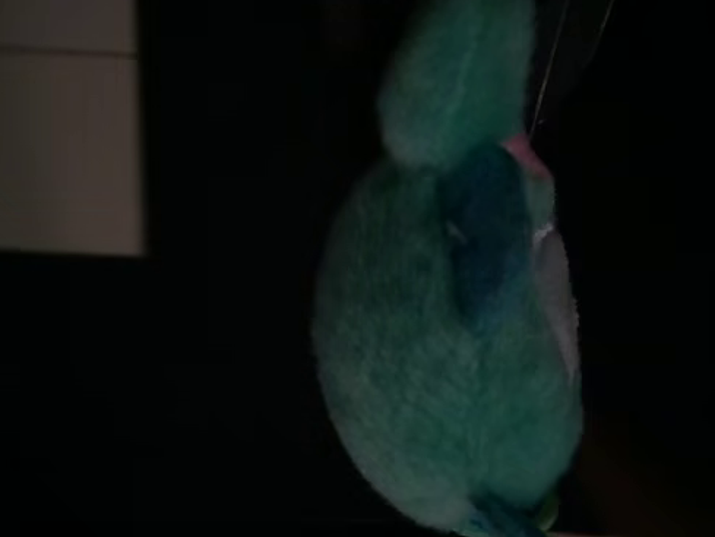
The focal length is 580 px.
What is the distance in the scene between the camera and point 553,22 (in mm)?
70

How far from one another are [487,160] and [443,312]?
0.063ft

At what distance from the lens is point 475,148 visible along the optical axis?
0.069m

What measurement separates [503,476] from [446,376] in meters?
0.020

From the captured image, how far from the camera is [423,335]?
7.3 cm

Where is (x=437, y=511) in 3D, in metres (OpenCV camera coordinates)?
(0.012, 0.036, 0.085)

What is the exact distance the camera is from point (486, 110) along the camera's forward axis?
0.068m

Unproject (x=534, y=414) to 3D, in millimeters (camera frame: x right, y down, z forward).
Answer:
(24, 20, 79)

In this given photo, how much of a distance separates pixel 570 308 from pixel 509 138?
28mm

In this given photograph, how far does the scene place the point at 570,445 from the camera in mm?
86

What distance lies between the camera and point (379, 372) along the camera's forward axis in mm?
78

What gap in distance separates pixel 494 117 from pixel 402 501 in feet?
0.186

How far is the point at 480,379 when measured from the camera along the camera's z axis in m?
0.074

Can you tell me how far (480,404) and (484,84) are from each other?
4.0 centimetres

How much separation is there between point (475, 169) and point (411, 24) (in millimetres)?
18

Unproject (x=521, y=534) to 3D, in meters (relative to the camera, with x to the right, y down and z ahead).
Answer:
(0.023, 0.038, 0.082)

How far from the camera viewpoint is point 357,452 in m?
0.086

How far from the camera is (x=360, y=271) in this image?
77 millimetres
